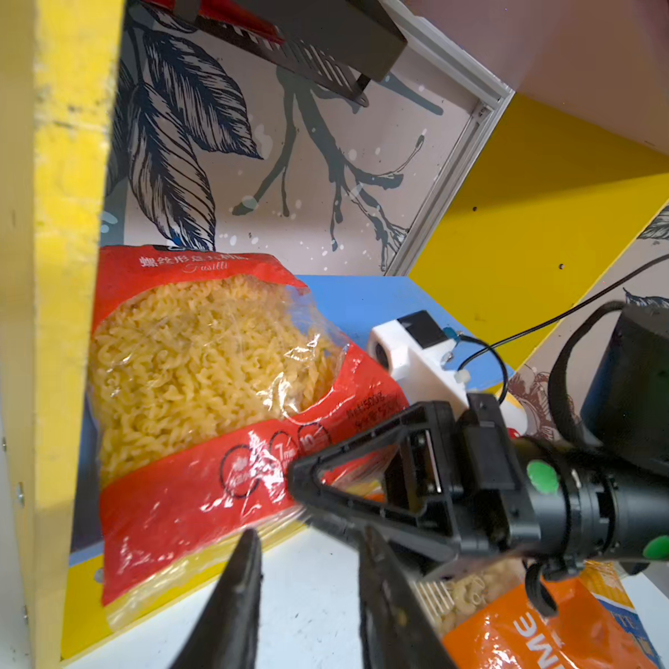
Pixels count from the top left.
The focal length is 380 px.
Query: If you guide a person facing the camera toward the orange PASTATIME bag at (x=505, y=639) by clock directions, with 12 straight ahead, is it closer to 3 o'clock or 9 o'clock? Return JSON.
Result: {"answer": "9 o'clock"}
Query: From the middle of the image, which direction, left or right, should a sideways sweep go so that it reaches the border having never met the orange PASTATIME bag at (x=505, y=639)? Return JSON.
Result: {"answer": "left"}
